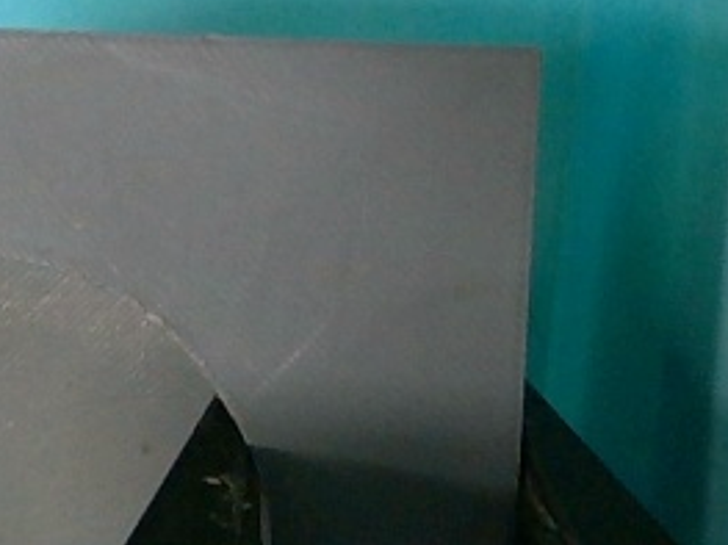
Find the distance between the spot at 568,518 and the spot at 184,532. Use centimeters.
2.7 cm

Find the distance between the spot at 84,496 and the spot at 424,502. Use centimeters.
3.3 cm

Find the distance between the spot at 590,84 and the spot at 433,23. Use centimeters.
3.4 cm

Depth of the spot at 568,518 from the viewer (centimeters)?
8.3 cm

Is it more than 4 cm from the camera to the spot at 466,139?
yes

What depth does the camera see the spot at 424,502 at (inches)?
3.5 in

